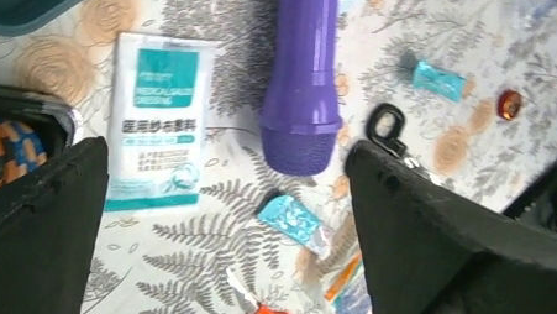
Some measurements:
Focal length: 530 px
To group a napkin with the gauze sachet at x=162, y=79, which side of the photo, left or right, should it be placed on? left
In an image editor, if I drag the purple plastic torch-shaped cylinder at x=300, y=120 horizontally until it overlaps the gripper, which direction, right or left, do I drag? left
